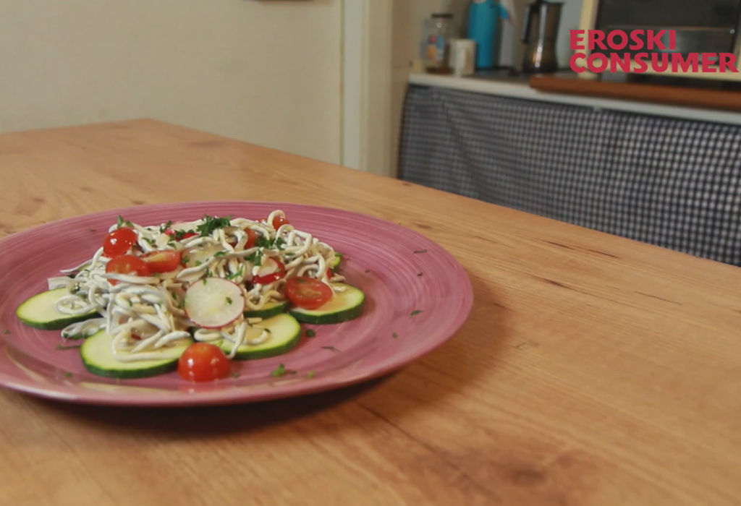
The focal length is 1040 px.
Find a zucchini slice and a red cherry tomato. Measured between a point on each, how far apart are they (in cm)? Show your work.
Zucchini slice: pixel (127, 370), depth ≈ 53.1 cm
Red cherry tomato: pixel (203, 362), depth ≈ 53.1 cm
Offset across the image ≈ 3.9 cm
Depth offset = 53.1 - 53.1 = 0.0 cm
Straight-line distance = √(offset across the image² + depth offset²) = √(3.9² + 0.0²) = 3.9 cm
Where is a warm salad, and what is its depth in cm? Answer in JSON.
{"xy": [195, 296], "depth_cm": 57.8}
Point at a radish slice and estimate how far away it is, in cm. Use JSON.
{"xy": [213, 303], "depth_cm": 57.1}
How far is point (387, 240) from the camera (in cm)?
71.1
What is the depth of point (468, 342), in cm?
61.0
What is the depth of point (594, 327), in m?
0.628
